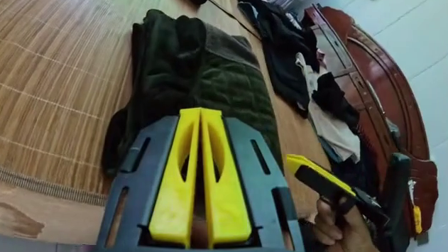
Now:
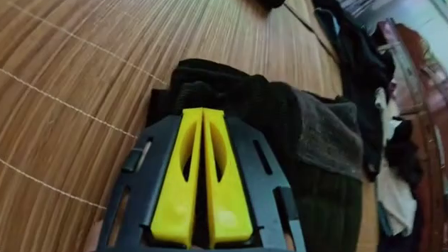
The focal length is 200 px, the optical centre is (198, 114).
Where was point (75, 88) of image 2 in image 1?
[103, 41]
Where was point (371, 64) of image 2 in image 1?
[288, 36]
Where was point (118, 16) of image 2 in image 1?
[114, 11]
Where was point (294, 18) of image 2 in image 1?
[219, 10]
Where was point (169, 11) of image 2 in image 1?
[139, 9]
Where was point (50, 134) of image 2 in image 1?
[95, 58]
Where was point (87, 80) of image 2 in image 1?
[107, 38]
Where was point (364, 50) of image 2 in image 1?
[279, 26]
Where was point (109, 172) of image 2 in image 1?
[125, 74]
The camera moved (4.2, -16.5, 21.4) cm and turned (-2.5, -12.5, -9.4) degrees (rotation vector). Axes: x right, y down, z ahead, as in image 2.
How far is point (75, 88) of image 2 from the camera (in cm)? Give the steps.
Same point in image 1: (103, 41)
Lens distortion: too large to triangulate
Estimated depth ≈ 18.4 cm
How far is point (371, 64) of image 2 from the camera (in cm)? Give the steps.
Same point in image 1: (288, 36)
Lens distortion: too large to triangulate
Estimated depth ≈ 64.3 cm
